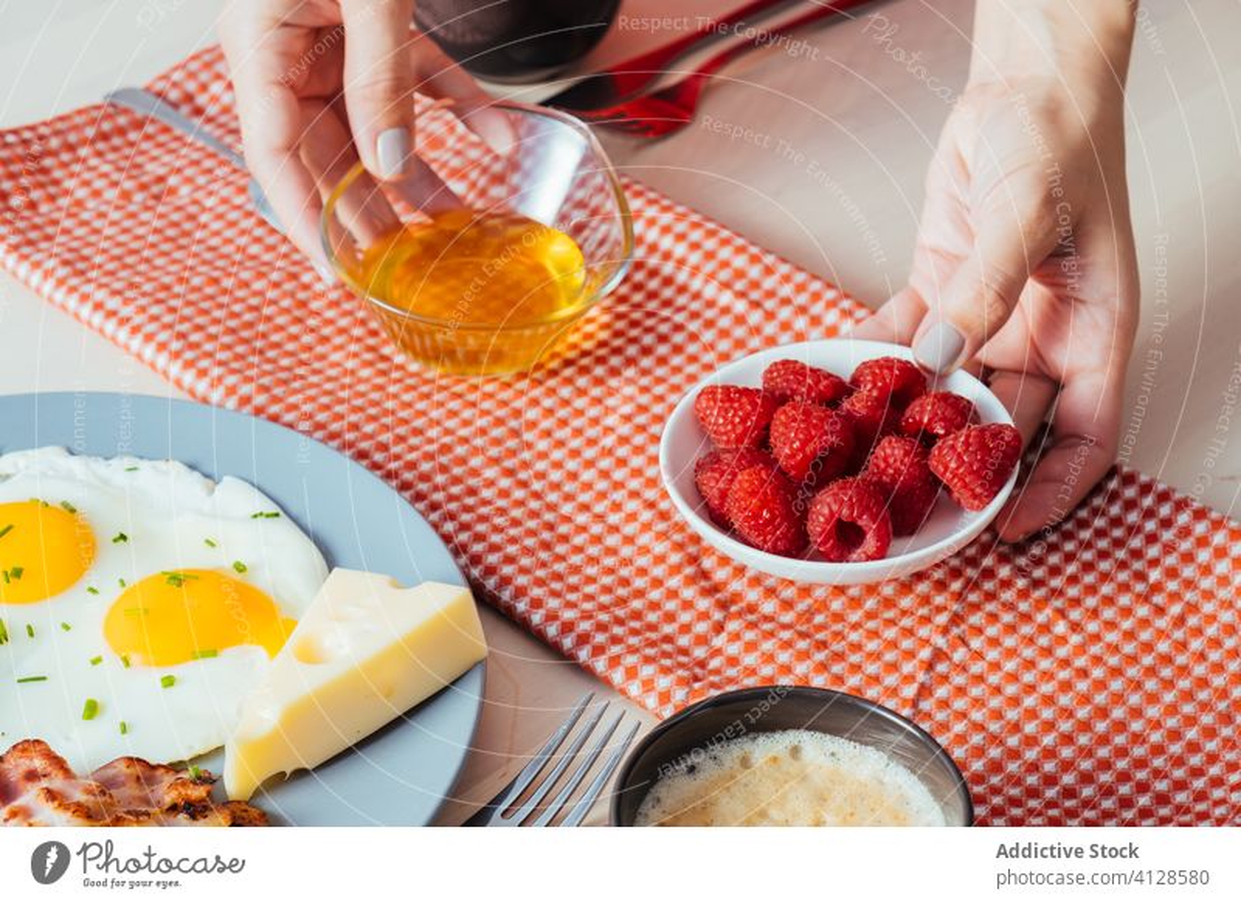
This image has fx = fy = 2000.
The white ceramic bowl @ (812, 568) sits 24.2 inches from the camera.
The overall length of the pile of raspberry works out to 4.0 inches.
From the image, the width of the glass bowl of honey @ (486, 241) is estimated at 4.0 inches.
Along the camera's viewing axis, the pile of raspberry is 25.0 inches out.
